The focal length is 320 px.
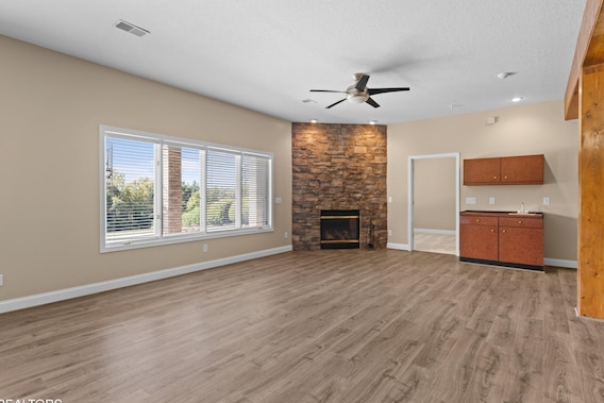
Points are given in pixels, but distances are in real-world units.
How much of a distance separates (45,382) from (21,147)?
2.77m

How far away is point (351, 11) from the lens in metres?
2.99

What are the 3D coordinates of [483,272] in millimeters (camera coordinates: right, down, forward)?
(3054, 1197, 5373)

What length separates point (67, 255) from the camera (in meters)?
4.07

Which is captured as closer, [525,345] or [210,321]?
[525,345]

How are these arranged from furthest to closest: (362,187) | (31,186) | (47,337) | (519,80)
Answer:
(362,187), (519,80), (31,186), (47,337)

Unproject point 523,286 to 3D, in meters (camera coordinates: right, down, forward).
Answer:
(3.16, 1.21, 4.54)

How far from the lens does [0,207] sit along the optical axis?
11.7 ft

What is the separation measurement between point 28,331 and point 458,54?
18.0ft

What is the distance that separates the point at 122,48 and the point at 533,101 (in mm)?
6652

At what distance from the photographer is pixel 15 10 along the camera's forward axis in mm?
3047

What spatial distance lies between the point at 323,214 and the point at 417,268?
2.65 m

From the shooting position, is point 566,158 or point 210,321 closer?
point 210,321

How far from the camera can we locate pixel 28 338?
9.65 feet

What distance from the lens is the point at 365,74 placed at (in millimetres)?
4152

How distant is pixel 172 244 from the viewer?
17.1 feet

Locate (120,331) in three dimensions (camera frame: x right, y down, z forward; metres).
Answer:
(-1.72, 1.23, 3.10)

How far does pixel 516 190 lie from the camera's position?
6082mm

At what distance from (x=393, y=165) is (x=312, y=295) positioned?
4584 mm

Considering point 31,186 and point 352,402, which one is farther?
point 31,186

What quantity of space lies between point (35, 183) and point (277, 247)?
438 cm

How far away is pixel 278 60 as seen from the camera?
13.4 ft

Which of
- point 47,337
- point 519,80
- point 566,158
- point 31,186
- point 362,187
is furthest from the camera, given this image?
point 362,187
